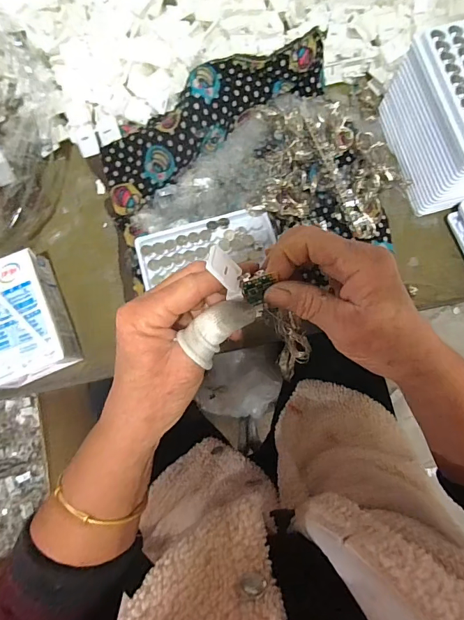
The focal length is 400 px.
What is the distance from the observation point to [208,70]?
37.2 cm

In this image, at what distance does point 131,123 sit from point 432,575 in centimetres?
43.4

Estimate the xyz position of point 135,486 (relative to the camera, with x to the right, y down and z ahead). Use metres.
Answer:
(-0.063, 0.116, 0.275)

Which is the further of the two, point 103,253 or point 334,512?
point 103,253

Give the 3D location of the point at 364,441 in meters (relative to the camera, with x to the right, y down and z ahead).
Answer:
(0.164, 0.160, 0.483)

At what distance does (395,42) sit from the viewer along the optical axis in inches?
15.08

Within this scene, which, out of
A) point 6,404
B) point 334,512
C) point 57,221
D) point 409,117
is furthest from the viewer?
point 6,404

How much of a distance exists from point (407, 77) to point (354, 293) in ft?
0.84

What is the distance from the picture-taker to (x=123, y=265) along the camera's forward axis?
39.7 cm

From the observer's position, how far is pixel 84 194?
42.0 cm

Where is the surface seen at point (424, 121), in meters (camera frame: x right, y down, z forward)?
(0.177, -0.172, 0.343)

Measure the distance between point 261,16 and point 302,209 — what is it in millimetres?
227

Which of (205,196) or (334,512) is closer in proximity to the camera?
(334,512)

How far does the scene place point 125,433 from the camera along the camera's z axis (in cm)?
25.2

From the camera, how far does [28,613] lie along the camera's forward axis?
0.860ft

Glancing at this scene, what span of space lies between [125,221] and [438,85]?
0.31 meters

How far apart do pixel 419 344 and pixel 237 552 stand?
179 millimetres

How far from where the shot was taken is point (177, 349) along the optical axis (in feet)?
0.82

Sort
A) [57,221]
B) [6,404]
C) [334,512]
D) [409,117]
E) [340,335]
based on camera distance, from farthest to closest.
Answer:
[6,404] → [57,221] → [409,117] → [334,512] → [340,335]

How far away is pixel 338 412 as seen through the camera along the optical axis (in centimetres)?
50.8

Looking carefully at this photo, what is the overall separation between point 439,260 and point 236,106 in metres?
0.25

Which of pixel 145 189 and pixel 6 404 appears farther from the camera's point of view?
pixel 6 404

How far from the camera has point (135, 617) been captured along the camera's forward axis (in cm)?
23.5
